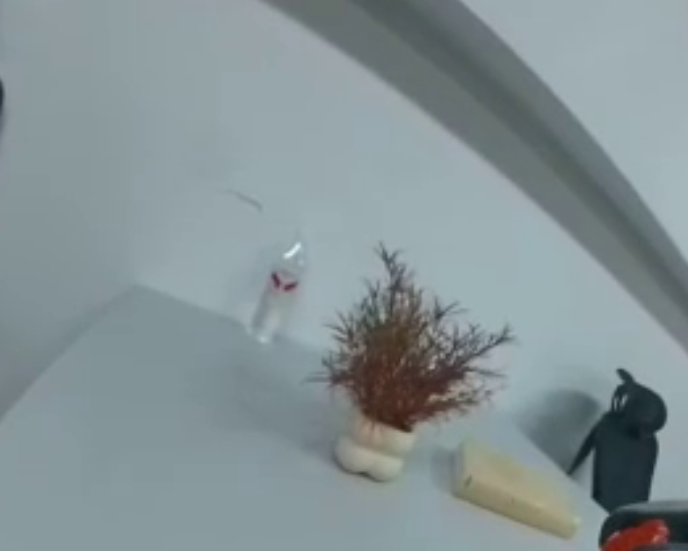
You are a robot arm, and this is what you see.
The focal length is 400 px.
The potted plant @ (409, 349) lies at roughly 47.8 cm from the camera.
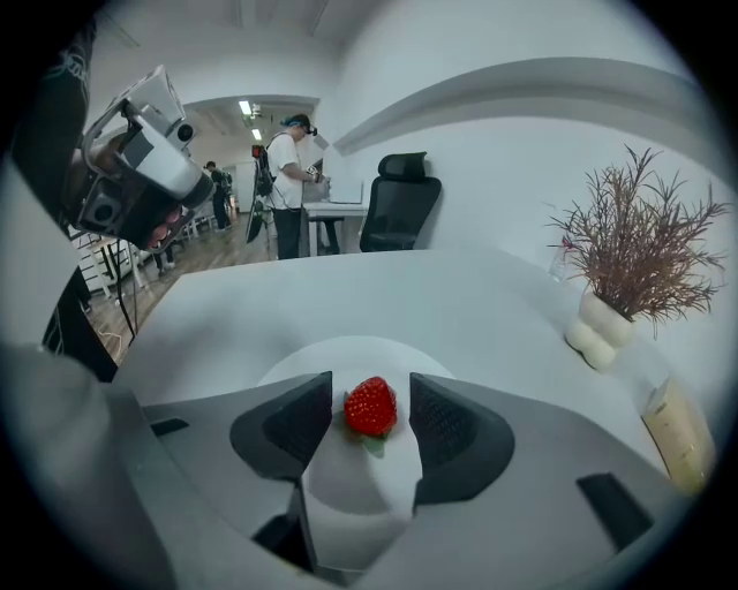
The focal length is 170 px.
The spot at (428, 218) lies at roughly 98.0 cm from the camera.
